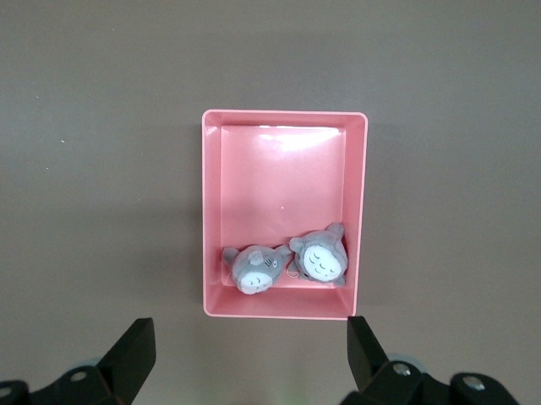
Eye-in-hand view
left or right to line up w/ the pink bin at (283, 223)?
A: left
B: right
B
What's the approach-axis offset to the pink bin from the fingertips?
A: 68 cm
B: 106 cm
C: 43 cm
C
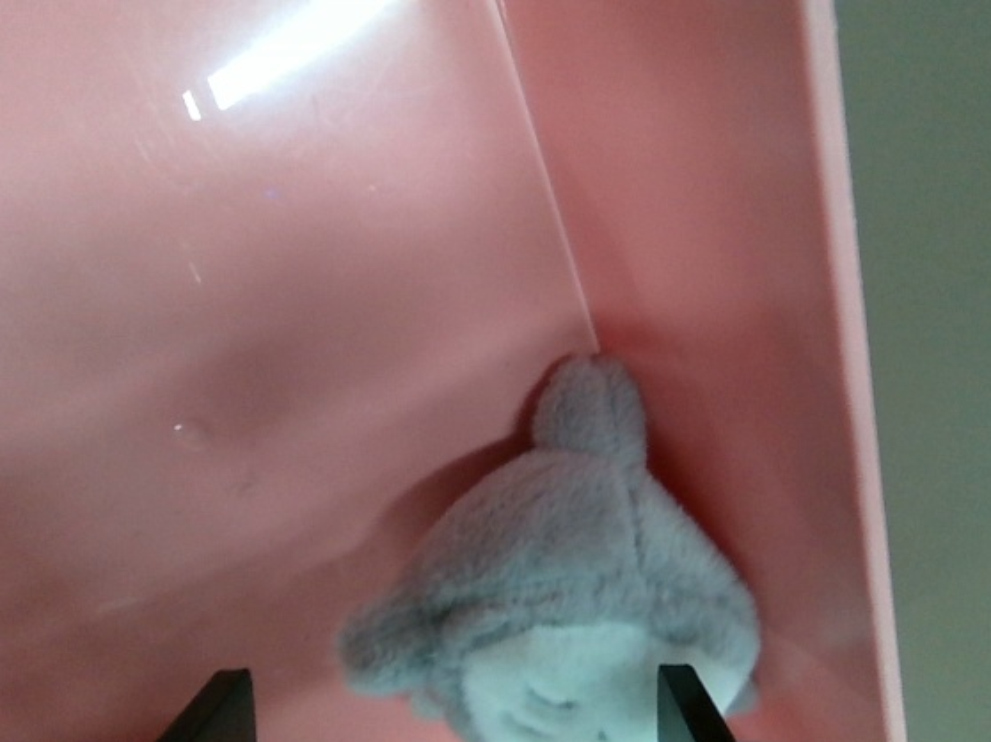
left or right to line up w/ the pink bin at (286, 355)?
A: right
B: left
B
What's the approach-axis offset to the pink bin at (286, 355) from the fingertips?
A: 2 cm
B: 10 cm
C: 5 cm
A
